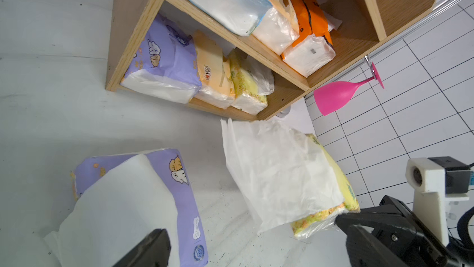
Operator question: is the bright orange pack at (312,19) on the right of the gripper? Yes
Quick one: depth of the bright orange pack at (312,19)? 13.0 inches
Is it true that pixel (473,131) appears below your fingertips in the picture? No
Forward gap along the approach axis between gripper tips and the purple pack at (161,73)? 8.1 inches
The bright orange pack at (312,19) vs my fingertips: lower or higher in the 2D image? Higher
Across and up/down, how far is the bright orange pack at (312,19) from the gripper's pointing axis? Right: 4.2 inches and up: 3.7 inches
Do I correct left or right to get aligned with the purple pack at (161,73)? Left
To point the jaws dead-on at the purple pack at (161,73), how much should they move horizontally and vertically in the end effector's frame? Left: 4.9 inches and up: 1.2 inches
